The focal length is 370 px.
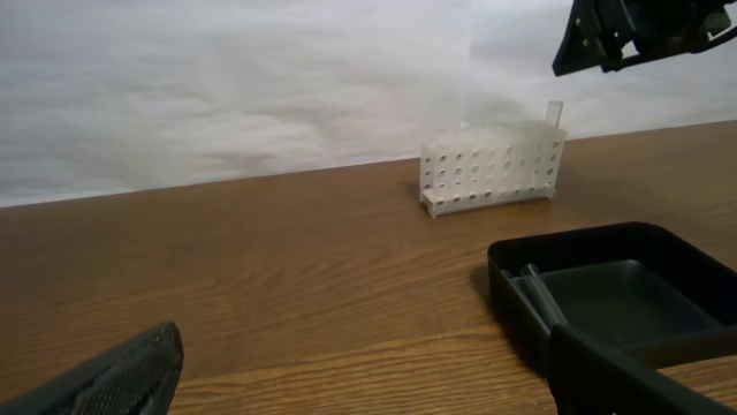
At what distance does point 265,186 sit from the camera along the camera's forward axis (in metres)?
0.593

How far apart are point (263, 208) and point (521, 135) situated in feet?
1.176

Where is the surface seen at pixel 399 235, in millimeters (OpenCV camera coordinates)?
(47, 33, 453)

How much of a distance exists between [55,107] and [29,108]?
0.034 m

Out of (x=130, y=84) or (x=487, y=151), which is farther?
(x=130, y=84)

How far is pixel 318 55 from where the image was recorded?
1.798ft

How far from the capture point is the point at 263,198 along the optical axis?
1.827 feet

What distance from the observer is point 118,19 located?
1.594 feet

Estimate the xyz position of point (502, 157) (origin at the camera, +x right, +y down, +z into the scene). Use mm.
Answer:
(179, -64, 467)

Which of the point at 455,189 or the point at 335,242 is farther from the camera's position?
the point at 455,189

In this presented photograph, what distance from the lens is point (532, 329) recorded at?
28.4 centimetres

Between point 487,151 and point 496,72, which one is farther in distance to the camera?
point 496,72

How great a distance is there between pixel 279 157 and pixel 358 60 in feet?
0.653

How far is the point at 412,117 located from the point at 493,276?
1.160 ft

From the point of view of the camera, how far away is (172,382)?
0.095 metres

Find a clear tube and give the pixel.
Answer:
[539, 293]

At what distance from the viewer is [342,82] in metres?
0.573

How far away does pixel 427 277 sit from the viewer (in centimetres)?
38.4
